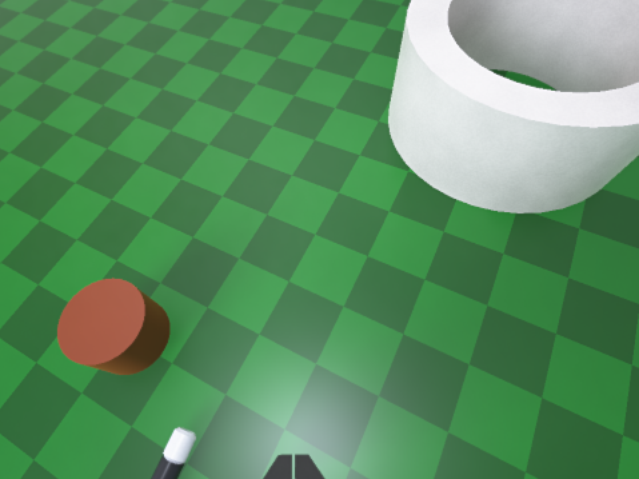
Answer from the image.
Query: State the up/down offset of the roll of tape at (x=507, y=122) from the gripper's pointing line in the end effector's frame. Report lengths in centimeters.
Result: 10.8 centimetres up.
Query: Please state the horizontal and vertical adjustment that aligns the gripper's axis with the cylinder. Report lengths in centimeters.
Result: 5.9 centimetres left; 4.1 centimetres up.
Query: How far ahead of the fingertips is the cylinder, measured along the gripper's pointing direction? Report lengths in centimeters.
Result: 0.9 centimetres.
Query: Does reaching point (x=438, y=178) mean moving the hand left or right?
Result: Right.
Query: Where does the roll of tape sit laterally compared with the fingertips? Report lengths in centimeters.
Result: 7.0 centimetres right.
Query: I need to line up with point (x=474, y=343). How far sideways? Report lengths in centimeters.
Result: 6.5 centimetres right.
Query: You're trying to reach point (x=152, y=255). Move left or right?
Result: Left.
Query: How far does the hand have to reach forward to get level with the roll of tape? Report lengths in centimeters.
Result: 1.0 centimetres.
